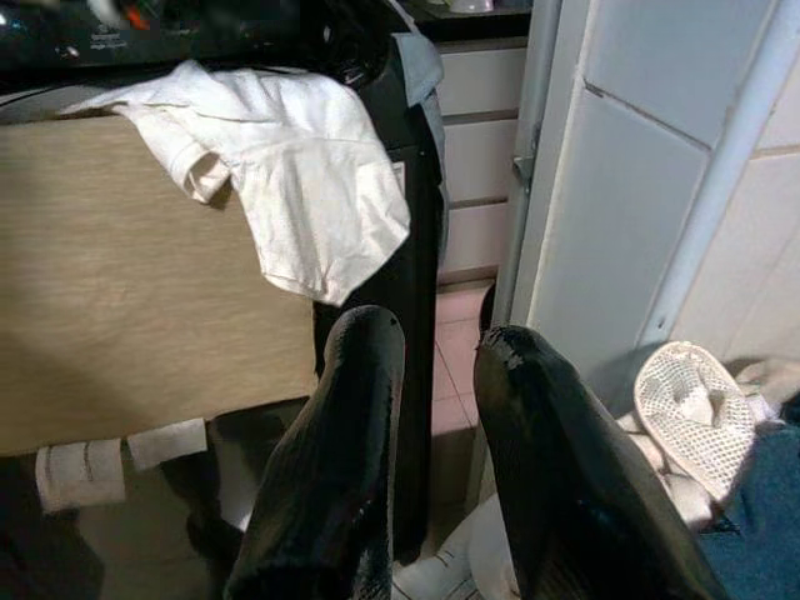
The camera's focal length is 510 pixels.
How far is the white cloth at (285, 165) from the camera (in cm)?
35.3
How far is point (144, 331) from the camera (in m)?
0.419
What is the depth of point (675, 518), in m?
0.061
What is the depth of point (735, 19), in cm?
20.2
